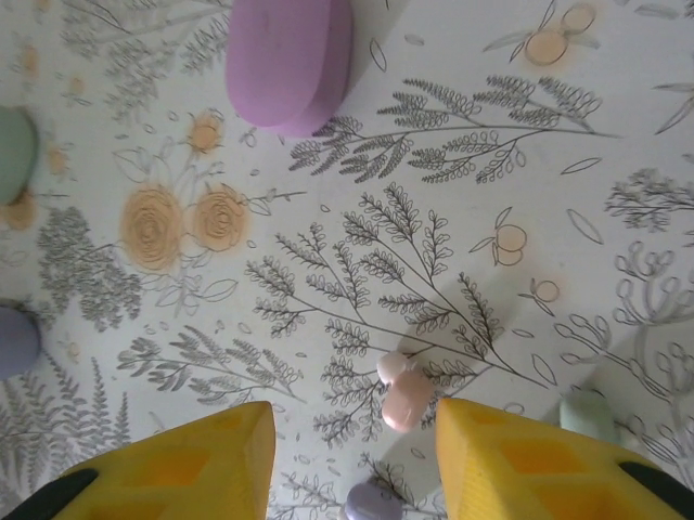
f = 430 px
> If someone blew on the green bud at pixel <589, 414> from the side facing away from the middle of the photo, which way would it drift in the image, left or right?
left
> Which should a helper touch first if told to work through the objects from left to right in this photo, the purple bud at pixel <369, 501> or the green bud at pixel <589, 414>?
the purple bud
